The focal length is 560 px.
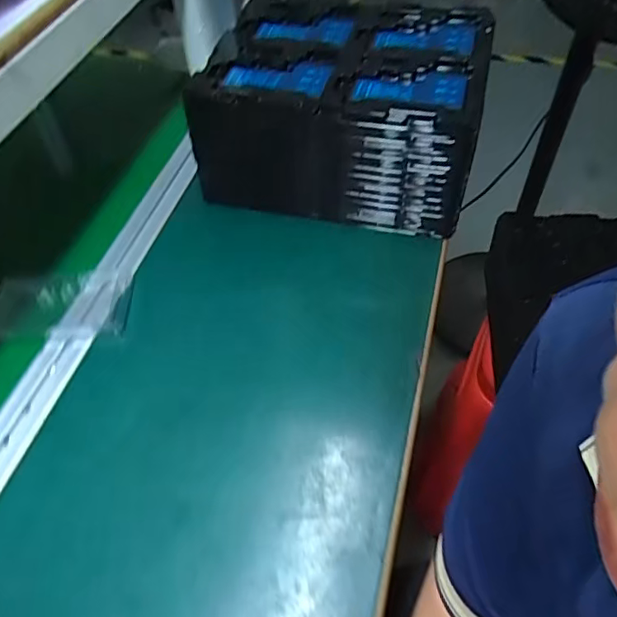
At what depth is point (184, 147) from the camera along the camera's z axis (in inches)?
24.92

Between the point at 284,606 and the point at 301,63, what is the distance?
1.530 feet

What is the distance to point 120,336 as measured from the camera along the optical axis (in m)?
0.51

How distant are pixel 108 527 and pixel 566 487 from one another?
0.31m

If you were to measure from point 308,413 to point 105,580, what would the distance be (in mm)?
188

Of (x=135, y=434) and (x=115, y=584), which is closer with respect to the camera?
(x=115, y=584)

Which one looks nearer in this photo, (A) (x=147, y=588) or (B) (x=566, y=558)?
(B) (x=566, y=558)

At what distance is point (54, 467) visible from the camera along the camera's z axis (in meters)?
0.43

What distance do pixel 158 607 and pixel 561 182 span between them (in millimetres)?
1801

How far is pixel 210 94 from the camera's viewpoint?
52.5cm

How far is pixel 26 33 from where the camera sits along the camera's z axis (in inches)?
16.92

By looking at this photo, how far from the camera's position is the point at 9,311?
1.735 feet

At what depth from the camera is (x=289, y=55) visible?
0.55 meters

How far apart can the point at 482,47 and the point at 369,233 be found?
0.664ft

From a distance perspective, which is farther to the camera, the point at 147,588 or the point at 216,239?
the point at 216,239

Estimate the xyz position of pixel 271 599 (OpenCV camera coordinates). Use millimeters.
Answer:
(-25, 194, 378)

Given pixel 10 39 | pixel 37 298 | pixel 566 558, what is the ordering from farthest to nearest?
pixel 37 298, pixel 10 39, pixel 566 558

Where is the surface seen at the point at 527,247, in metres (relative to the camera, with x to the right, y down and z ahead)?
(0.292, -0.081, 0.757)

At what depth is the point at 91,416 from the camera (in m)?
0.46

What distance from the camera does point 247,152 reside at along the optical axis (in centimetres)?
54.0

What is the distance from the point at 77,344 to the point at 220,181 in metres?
0.23

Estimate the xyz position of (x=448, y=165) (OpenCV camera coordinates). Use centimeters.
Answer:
(12.8, -13.1, 51.7)

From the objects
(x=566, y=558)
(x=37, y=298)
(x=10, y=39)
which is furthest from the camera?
(x=37, y=298)
